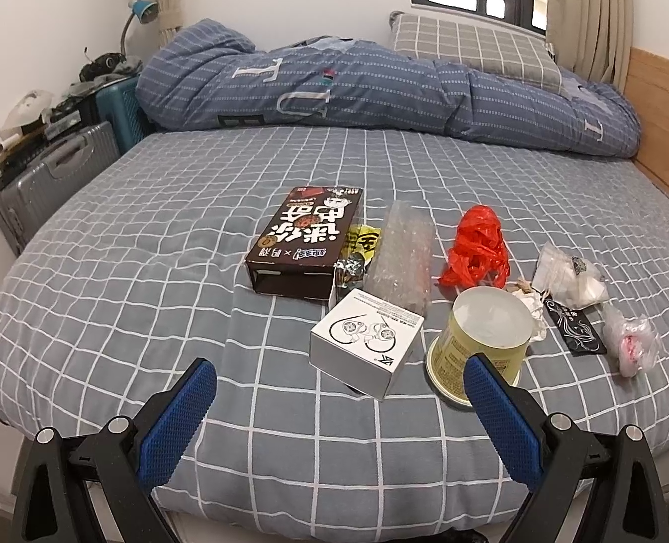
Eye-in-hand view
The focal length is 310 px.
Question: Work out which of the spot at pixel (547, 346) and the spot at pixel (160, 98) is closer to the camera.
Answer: spot at pixel (547, 346)

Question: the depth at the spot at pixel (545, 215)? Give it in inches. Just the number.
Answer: 17.5

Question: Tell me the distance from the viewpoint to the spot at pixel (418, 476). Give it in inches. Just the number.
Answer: 7.0

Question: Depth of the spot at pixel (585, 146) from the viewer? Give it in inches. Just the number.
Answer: 28.7

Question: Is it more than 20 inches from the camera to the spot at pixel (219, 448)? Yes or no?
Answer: No.

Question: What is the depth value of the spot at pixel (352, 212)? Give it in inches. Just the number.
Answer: 12.6

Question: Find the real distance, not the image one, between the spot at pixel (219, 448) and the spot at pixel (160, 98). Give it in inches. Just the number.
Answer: 39.9

